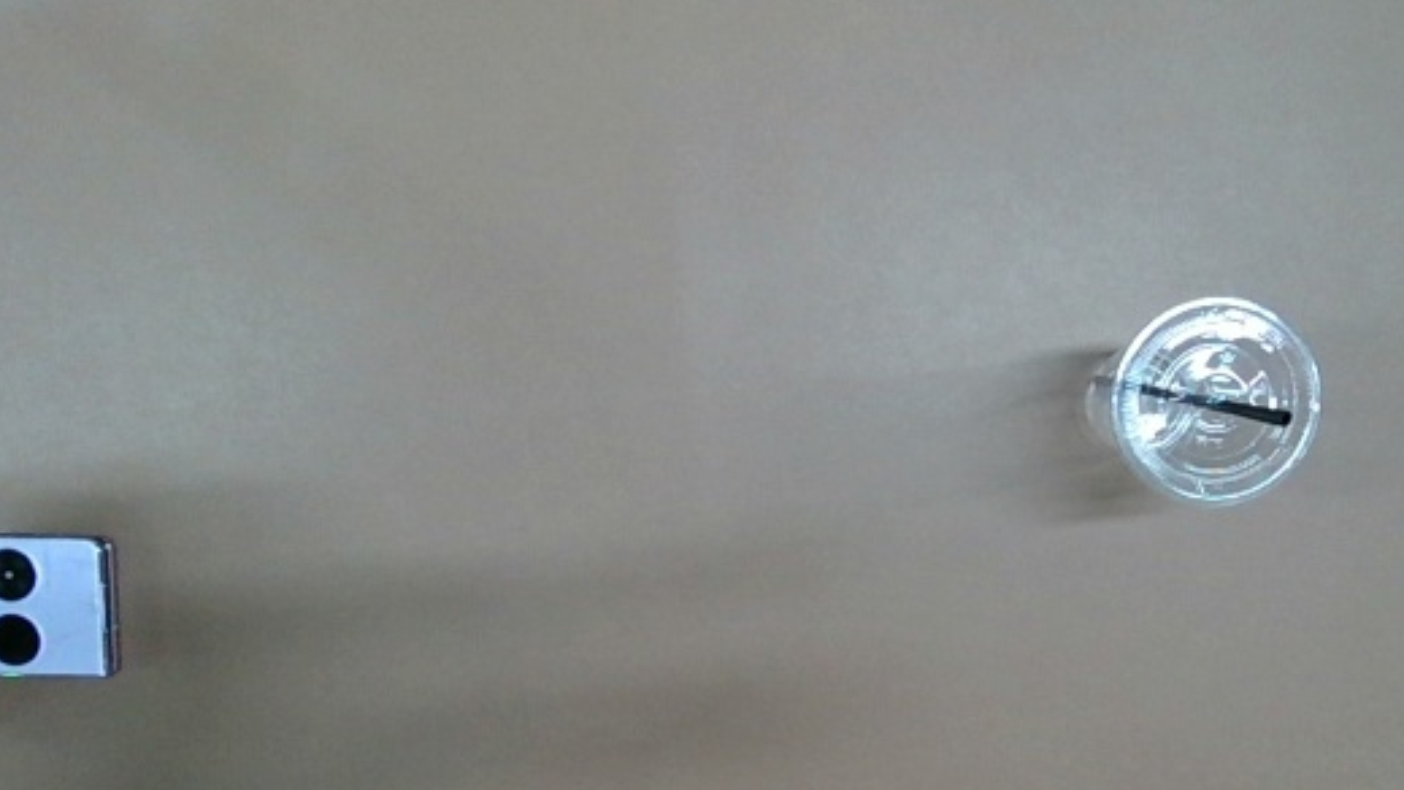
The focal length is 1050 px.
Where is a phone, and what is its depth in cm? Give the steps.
Pixel: (47, 583)
Edges: (51, 537), (51, 675)
Apparent span = 675 − 537 = 138 px
Real span ≈ 8.3 cm
Depth = focal length × real span ÷ apparent span = 1050 × 8.3 ÷ 138 = 63.2 cm
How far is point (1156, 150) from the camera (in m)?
0.614
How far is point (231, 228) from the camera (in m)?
0.617
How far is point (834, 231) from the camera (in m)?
0.618
